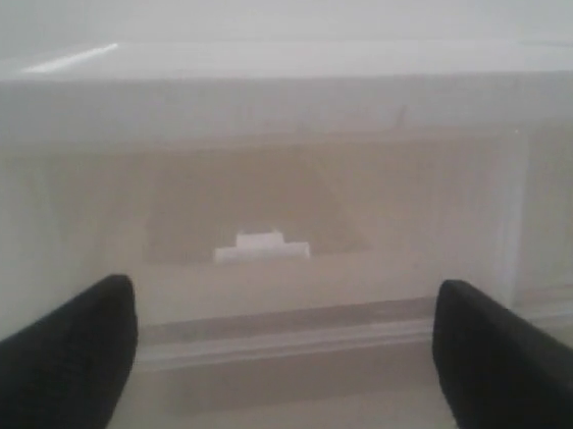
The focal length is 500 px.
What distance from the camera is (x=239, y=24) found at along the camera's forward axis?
362mm

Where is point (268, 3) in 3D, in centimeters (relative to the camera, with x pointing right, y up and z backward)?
(-1.3, 15.3, -35.9)

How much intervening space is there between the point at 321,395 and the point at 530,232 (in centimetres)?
10.2

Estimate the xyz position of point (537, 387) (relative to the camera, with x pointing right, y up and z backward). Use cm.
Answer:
(3.7, -2.6, -7.6)

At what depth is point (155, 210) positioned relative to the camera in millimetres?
166

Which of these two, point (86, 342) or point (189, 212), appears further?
point (189, 212)

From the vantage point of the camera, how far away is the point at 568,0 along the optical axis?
396 mm

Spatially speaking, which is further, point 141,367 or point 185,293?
point 185,293

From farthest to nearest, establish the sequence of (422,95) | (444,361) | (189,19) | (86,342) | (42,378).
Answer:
(189,19), (422,95), (444,361), (86,342), (42,378)

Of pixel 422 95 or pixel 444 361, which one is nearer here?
pixel 444 361

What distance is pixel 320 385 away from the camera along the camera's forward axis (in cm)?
20.0

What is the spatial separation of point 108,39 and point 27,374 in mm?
323

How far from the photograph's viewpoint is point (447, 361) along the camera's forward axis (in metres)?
0.113

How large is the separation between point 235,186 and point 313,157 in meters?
0.027

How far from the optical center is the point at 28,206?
0.159 metres

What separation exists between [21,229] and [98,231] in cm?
2.3

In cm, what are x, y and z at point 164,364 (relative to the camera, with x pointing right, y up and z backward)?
(-4.3, -5.3, -18.0)

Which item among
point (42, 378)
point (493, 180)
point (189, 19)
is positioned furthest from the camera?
point (189, 19)

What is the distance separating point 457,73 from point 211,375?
13.7 cm

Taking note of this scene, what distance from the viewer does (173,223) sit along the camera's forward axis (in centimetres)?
16.8

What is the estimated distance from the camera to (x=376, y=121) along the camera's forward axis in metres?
0.151

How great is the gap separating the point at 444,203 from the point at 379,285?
1.49 inches

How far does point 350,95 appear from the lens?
0.480 ft
